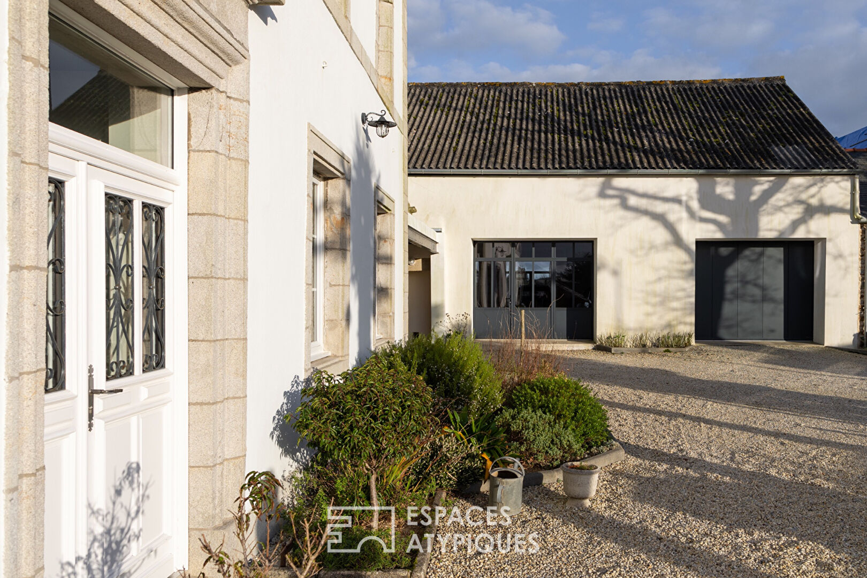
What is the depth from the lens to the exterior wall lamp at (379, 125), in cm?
697.7
